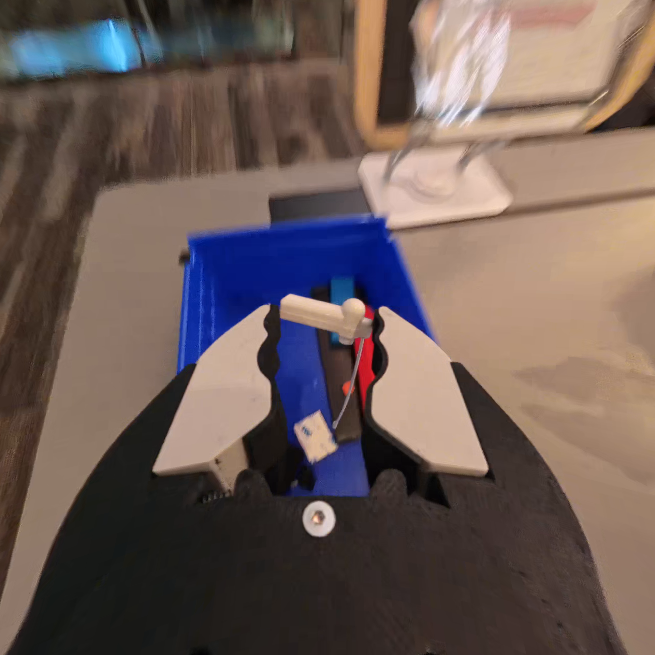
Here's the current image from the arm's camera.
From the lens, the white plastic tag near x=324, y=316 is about 5.4 inches away.
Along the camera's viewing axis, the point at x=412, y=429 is 2.8 inches out.
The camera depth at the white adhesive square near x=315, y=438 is 11.3 inches.
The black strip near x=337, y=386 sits 12.3 inches from the camera.
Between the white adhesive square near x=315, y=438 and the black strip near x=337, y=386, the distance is 2.4 inches.
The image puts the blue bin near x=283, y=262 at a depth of 12.9 inches.
